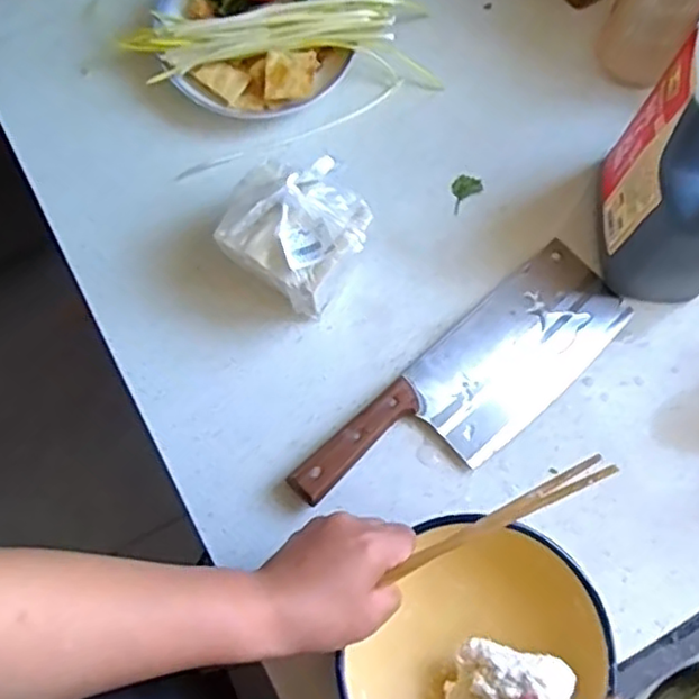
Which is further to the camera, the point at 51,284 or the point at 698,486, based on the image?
the point at 51,284

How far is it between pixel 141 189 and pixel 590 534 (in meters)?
0.455

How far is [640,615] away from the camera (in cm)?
54.2

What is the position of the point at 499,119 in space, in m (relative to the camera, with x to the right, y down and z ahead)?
(0.132, -0.202, 0.647)

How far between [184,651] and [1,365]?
125.2 centimetres

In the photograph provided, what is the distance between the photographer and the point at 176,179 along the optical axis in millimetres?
627

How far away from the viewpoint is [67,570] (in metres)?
0.365

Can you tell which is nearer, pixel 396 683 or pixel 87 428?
pixel 396 683

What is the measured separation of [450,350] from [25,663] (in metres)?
0.367

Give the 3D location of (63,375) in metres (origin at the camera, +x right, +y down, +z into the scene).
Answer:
(-0.585, 0.054, 1.514)

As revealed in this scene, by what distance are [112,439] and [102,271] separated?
1073 mm

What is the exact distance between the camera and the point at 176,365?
59.1cm

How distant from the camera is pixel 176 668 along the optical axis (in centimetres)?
38.8

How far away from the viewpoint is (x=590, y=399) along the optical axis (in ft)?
1.918

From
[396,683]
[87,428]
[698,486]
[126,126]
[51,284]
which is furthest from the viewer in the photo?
[87,428]

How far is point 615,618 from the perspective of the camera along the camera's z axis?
0.540 meters

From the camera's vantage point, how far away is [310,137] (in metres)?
0.627

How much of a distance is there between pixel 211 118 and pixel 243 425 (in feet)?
0.869

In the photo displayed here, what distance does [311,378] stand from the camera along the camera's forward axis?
1.918 ft

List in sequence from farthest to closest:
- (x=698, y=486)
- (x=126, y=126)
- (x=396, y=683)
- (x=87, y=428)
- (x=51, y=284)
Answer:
(x=87, y=428) > (x=51, y=284) > (x=126, y=126) > (x=698, y=486) > (x=396, y=683)

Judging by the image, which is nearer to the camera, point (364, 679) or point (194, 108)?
point (364, 679)

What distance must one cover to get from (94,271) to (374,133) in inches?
10.28

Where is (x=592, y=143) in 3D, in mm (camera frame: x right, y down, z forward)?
(209, -177, 635)
